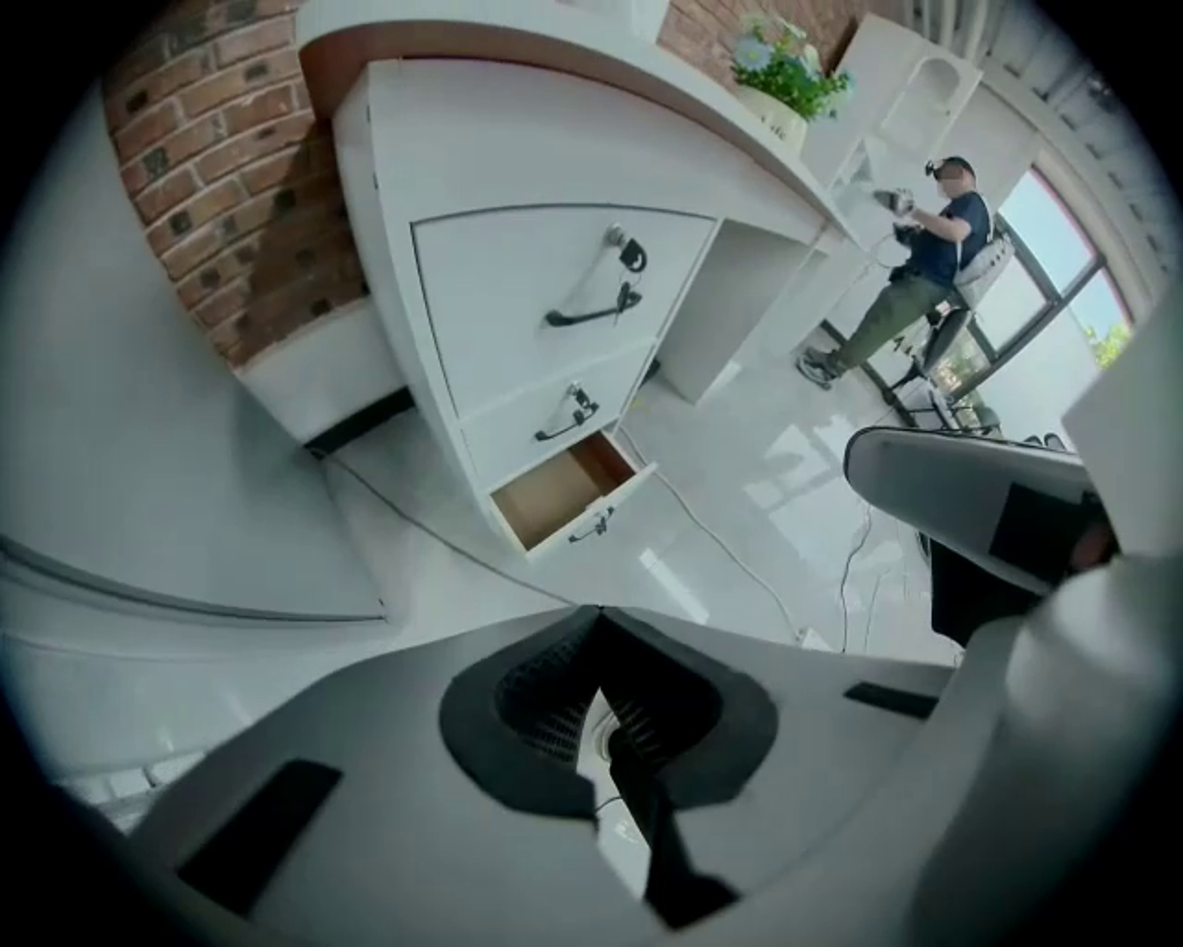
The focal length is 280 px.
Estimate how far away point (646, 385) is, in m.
1.007
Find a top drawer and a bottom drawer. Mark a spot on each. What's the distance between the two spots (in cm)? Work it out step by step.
Top drawer: pixel (494, 270), depth ~ 15.4 cm
Bottom drawer: pixel (564, 502), depth ~ 63.7 cm
Difference across the image ~ 20.3 cm
Depth difference = 63.7 - 15.4 = 48.3 cm
Distance = sqrt(difference across the image**2 + depth difference**2) = sqrt(20.3**2 + 48.3**2) = 52.4 cm
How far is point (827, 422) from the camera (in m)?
1.248
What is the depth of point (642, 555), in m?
0.726
